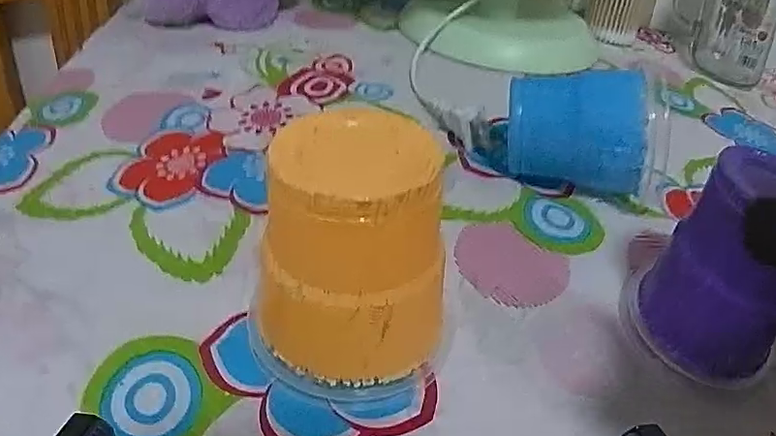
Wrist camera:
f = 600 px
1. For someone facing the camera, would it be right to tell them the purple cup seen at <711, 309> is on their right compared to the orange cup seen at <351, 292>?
no
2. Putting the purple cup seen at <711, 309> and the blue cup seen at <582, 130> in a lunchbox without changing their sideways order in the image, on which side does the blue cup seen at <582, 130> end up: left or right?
left
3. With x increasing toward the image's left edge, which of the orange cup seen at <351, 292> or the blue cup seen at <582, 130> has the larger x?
the orange cup
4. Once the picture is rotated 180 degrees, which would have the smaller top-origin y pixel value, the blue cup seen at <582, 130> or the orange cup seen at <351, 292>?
the orange cup
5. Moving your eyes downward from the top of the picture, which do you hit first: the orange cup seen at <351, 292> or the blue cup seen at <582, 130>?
the blue cup
